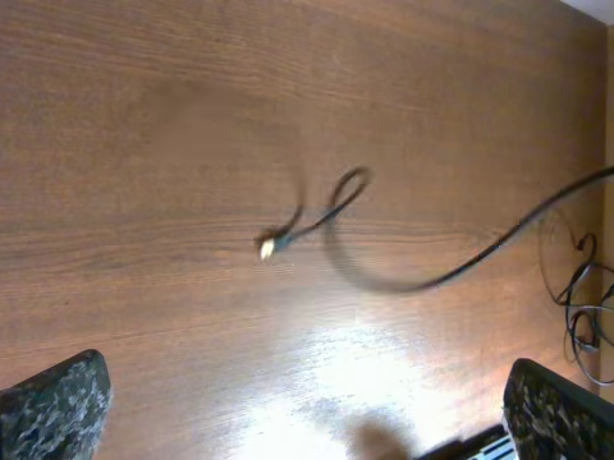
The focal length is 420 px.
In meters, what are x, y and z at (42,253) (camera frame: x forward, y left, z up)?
(0.337, 0.213, -0.019)

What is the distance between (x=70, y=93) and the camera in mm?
344

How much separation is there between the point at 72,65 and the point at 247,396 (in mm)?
351

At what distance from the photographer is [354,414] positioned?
0.517 meters

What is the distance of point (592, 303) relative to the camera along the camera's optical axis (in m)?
0.853

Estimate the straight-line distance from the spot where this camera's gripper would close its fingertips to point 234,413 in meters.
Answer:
0.378

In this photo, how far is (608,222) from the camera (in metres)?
0.866

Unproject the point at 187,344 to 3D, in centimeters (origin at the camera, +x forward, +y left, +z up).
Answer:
(40.2, 11.5, -11.0)

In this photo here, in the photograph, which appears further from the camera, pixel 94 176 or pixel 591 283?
pixel 591 283

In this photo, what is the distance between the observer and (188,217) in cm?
39.9

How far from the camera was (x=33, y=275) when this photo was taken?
0.335 m

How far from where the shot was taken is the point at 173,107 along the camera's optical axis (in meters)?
0.388

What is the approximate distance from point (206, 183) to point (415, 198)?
11.36 inches

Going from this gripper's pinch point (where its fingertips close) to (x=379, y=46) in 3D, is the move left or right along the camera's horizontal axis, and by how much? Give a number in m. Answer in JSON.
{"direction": "right", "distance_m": 0.090}

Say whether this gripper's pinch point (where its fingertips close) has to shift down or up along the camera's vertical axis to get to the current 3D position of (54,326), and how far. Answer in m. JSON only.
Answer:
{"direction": "down", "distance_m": 0.046}

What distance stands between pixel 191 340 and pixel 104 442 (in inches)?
4.38

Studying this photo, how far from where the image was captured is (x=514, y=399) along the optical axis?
93mm

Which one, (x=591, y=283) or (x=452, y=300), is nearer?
(x=452, y=300)

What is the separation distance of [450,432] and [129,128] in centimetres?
60.0

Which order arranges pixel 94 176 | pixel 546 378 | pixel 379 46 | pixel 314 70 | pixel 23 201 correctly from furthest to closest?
1. pixel 379 46
2. pixel 314 70
3. pixel 94 176
4. pixel 23 201
5. pixel 546 378

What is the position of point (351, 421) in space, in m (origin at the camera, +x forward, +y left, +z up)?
(0.515, -0.055, -0.239)

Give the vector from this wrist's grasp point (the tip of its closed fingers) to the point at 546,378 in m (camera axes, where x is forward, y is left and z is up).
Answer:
(-0.013, -0.048, 0.004)

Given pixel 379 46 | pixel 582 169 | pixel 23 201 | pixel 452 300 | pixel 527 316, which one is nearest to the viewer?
pixel 23 201

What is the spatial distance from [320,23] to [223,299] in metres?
0.325

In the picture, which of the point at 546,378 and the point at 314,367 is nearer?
the point at 546,378

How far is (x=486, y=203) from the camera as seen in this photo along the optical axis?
25.39 inches

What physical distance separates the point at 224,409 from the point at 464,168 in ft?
1.523
